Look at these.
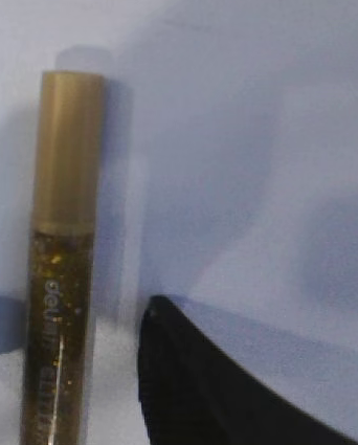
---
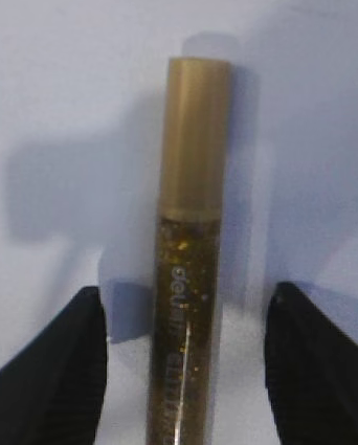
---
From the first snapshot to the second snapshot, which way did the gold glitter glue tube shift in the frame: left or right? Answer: right
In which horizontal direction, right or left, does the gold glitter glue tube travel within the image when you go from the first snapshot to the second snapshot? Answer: right
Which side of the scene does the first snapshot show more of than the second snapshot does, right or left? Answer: right
